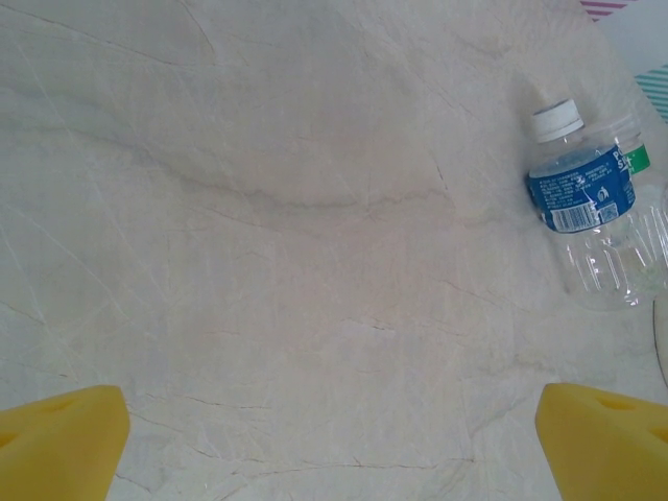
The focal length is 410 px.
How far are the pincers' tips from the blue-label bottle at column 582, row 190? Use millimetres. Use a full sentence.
Measured at the fingertips, my distance to the blue-label bottle at column 582, row 190 is 274mm.
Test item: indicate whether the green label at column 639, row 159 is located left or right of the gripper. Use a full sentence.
For alignment with the green label at column 639, row 159, the direction of travel is right.
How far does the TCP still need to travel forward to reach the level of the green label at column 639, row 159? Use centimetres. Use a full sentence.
The remaining forward travel before the fingers are even with the green label at column 639, row 159 is 26.5cm.
